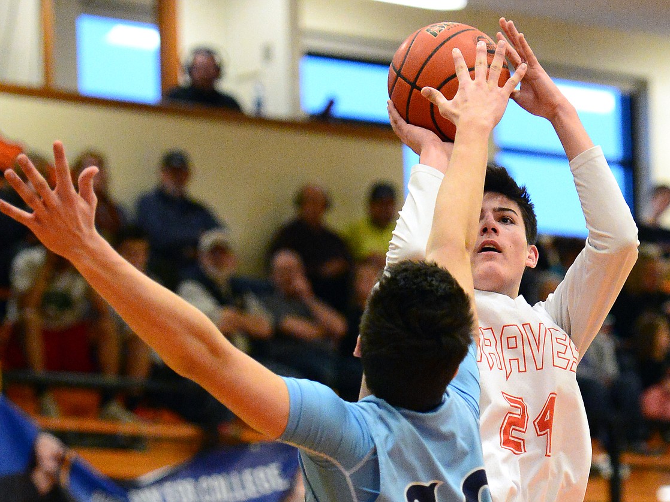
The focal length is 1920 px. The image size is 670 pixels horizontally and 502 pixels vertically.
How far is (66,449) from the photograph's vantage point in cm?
961

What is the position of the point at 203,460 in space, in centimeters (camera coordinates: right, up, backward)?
(-68, -107, -981)

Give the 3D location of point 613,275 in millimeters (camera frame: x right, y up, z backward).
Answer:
(659, -59, -4527)

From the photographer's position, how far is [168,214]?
1410 centimetres

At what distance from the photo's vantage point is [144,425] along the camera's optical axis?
1152cm

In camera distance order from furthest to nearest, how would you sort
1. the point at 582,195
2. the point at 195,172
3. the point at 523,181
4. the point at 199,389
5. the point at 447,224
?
the point at 523,181 → the point at 195,172 → the point at 199,389 → the point at 582,195 → the point at 447,224

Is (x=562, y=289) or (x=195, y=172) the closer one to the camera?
(x=562, y=289)

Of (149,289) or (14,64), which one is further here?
(14,64)

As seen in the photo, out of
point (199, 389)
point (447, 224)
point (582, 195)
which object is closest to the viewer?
point (447, 224)

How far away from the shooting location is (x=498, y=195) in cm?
462

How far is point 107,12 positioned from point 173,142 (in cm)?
340

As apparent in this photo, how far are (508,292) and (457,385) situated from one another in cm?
87

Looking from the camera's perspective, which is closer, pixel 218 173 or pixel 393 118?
pixel 393 118

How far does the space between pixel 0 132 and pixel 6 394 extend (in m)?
2.94

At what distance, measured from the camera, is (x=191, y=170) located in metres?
15.5

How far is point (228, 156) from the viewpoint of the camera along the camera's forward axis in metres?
16.0

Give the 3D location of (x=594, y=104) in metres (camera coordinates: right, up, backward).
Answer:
(3.38, 1.91, -24.93)

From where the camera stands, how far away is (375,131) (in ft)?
57.0

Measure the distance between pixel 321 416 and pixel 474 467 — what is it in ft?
1.43

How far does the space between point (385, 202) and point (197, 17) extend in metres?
5.06

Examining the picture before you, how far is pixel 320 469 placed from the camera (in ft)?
11.0

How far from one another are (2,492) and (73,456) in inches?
22.5

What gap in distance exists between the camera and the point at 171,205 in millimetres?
14206
